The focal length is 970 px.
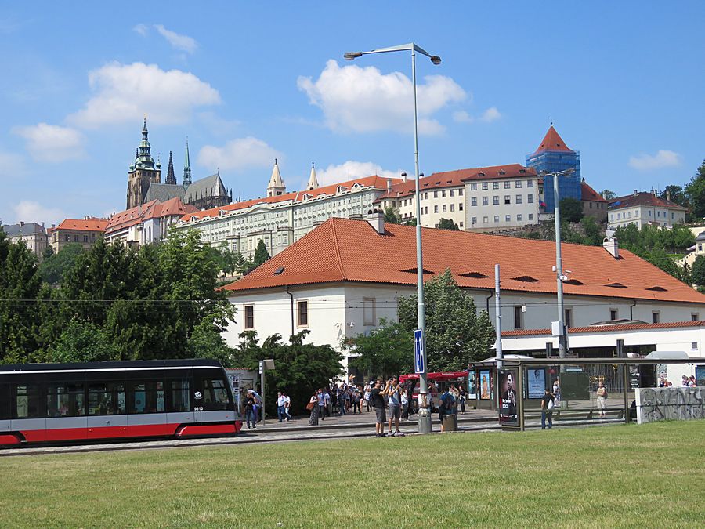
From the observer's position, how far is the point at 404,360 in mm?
53156

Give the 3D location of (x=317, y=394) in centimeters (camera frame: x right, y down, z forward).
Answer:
(-143, 532, 3953)

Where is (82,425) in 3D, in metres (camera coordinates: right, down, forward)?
(-8.74, 5.20, 31.27)

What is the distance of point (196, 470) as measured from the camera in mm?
16250

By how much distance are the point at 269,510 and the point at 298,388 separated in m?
34.0

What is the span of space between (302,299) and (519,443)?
4336 centimetres

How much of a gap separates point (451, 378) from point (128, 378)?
2211cm

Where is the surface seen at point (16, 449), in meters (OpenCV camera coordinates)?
(-10.48, 5.77, 30.16)

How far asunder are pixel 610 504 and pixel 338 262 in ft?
172

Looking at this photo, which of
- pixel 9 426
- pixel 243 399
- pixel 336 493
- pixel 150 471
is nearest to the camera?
pixel 336 493

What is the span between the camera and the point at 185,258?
5856 cm

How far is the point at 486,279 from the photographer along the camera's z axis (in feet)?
229

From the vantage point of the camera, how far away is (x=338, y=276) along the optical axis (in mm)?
60344

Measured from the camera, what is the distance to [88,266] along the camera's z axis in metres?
50.0

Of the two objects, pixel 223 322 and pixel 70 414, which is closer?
pixel 70 414

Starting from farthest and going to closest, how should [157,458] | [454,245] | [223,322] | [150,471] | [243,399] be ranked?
[454,245], [223,322], [243,399], [157,458], [150,471]

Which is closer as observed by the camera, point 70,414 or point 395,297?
point 70,414

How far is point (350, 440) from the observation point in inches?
956

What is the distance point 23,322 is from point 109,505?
38967 millimetres

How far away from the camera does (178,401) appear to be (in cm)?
3231

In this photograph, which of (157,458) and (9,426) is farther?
(9,426)

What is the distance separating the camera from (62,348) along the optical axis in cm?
4450

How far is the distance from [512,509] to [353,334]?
4917cm
